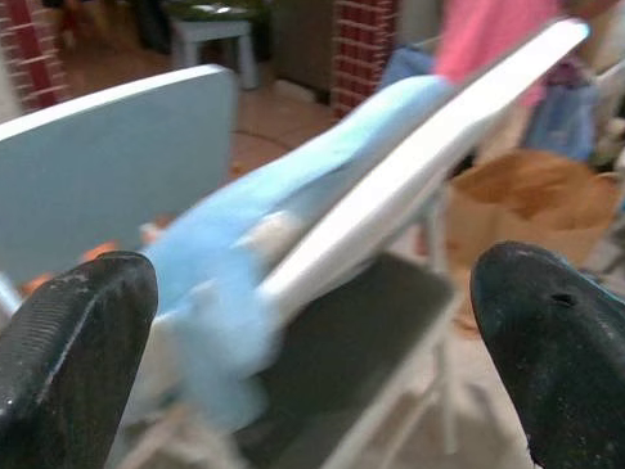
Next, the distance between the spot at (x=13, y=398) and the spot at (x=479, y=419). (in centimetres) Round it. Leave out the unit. 101
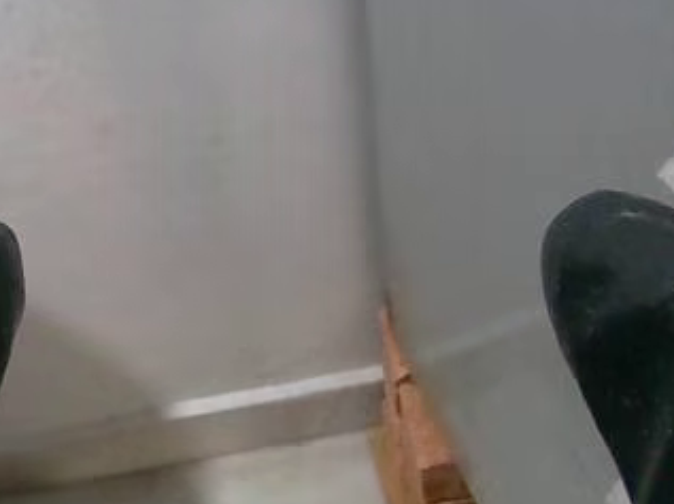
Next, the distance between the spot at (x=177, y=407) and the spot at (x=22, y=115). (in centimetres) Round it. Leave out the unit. 38
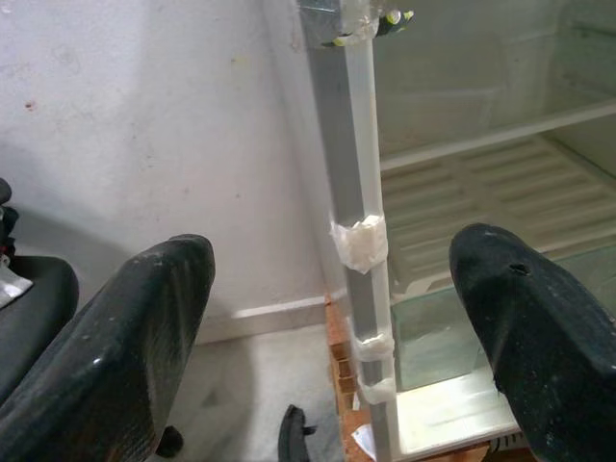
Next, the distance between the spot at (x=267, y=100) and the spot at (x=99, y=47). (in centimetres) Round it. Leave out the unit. 26
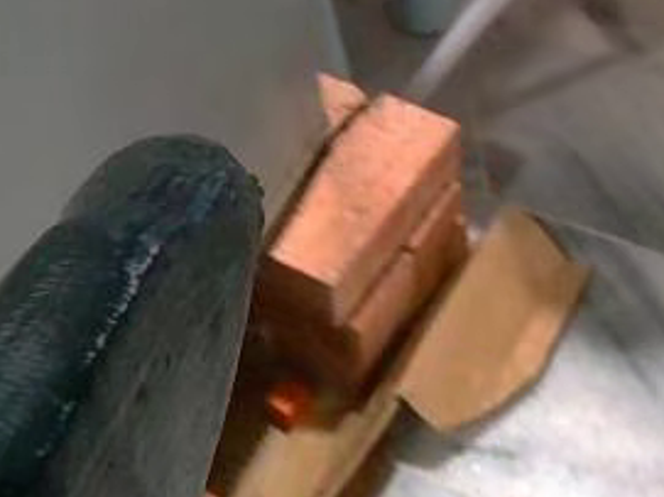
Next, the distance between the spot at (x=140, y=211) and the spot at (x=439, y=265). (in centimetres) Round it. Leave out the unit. 90
